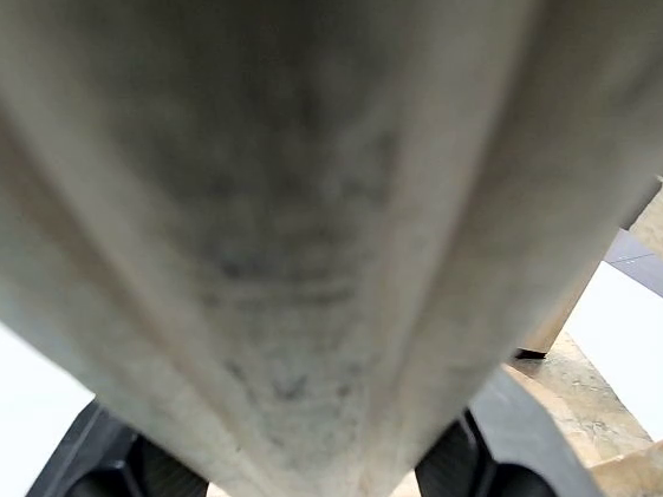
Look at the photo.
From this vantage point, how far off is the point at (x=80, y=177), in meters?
I'd estimate 0.037 meters.
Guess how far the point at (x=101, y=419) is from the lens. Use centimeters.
The point at (x=101, y=419) sits about 5.7 centimeters away.
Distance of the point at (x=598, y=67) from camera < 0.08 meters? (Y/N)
Y
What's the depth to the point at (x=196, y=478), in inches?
Its depth is about 2.5 inches.
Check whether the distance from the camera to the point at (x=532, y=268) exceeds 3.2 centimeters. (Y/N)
Y
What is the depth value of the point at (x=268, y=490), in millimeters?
Roughly 68 millimeters.
